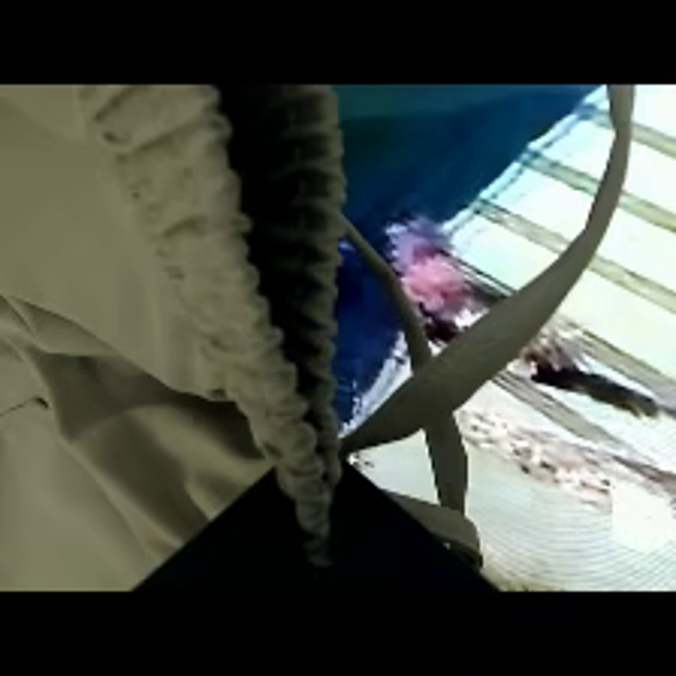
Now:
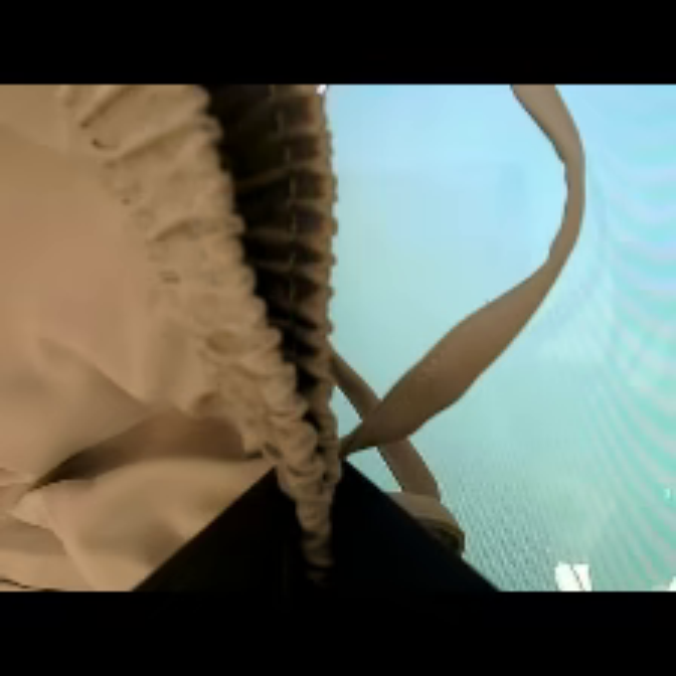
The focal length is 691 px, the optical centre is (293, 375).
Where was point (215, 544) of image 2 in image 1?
on the gripper
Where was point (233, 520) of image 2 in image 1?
on the gripper
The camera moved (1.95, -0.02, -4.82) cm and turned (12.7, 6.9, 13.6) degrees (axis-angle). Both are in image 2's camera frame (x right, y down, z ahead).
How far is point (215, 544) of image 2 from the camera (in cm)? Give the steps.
In image 1: it moves with the camera, so can't triangulate
Depth ≈ 11.4 cm
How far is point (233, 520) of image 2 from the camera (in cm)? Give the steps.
In image 1: it moves with the camera, so can't triangulate
Depth ≈ 12.6 cm
